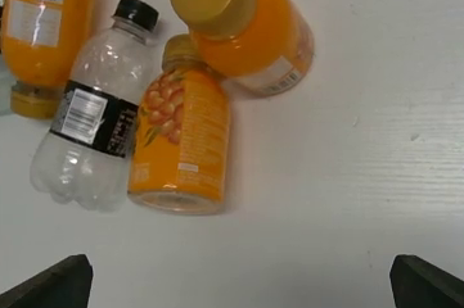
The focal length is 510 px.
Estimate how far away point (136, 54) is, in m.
0.36
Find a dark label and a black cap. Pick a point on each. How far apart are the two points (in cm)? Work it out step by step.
Dark label: at (94, 118), depth: about 34.7 cm
Black cap: at (131, 9), depth: about 35.7 cm
Difference across the image: about 8.2 cm
Depth difference = 35.7 - 34.7 = 1.0 cm
Straight-line distance = sqrt(difference across the image^2 + depth difference^2) = sqrt(8.2^2 + 1.0^2) = 8.3 cm
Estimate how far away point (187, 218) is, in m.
0.38
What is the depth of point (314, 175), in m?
0.34
